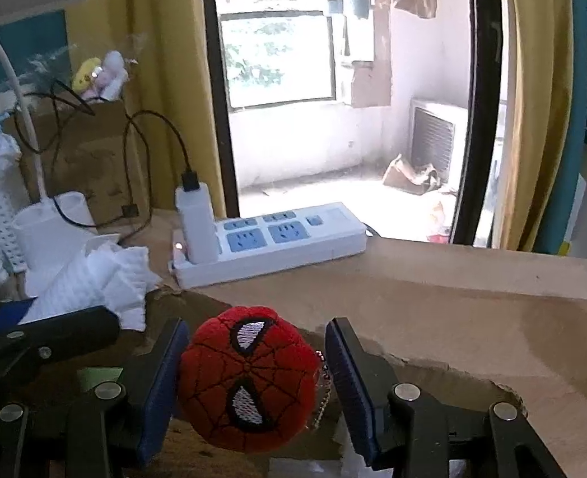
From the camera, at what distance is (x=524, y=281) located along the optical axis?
0.941 ft

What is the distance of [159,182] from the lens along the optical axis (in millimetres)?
437

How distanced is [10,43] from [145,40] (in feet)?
0.950

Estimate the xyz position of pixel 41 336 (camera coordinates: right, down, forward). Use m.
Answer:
(-0.094, 0.038, 0.101)

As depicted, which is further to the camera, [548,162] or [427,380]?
[548,162]

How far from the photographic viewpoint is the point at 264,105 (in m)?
2.076

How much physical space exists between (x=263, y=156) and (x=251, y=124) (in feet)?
0.765

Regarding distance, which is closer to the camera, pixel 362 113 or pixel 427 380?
pixel 427 380

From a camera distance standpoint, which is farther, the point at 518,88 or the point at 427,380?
the point at 518,88

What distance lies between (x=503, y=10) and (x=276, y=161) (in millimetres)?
1705

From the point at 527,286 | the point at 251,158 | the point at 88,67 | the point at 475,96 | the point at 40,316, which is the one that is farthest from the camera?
the point at 251,158

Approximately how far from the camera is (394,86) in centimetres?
213.0

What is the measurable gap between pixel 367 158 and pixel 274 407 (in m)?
2.444

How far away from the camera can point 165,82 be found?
1.350 ft

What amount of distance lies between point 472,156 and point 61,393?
3.833 feet

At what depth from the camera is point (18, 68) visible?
388 mm

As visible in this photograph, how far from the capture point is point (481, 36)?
782 mm

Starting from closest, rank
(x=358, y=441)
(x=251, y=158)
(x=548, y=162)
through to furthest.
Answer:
(x=358, y=441) → (x=548, y=162) → (x=251, y=158)

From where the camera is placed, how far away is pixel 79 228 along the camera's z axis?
31.3cm

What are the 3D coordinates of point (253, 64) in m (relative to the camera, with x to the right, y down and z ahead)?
(-0.231, -1.097, 1.968)

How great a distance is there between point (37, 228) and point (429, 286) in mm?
385

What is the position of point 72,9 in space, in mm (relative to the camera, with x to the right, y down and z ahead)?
(-301, -327, 331)

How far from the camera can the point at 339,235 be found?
33.0cm
